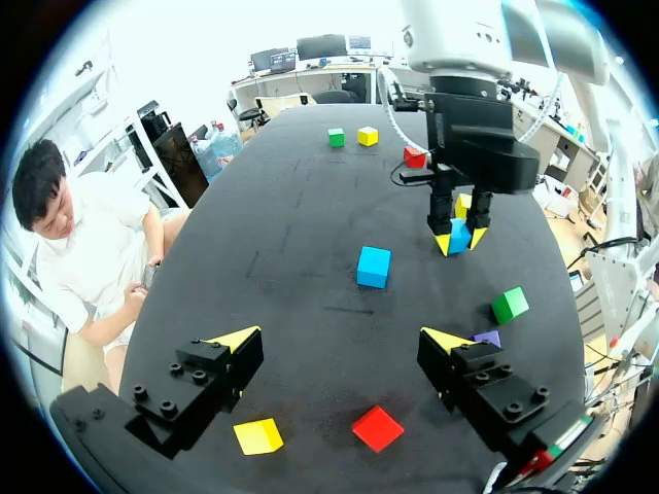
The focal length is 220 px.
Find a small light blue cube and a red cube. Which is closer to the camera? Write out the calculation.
Small light blue cube: pixel (374, 259), depth ≈ 21.8 cm
Red cube: pixel (376, 427), depth ≈ 12.7 cm
Comparison: 12.7 < 21.8
Closer to the camera: red cube
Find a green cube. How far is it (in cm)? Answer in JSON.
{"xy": [511, 304], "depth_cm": 17.2}
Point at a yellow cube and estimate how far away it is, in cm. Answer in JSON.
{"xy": [367, 134], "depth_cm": 38.8}
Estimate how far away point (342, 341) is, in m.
0.200
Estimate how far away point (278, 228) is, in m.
0.290
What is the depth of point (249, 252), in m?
0.270
